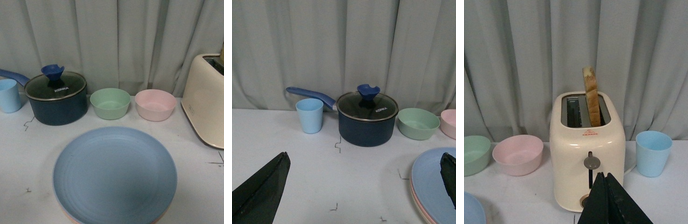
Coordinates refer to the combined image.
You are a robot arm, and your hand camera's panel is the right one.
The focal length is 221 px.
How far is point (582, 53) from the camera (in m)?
0.462
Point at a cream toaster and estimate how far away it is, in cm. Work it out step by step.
Pixel: (588, 150)
Edges: (550, 154), (625, 147)
Size in the image = √((625 - 550)² + (154 - 147)²) = 75 px
Actual size ≈ 12.4 cm
Depth = focal length × actual size / size in the image = 221 × 12.4 / 75 = 36.5 cm
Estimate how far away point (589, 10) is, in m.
0.417
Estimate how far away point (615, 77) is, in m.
0.474
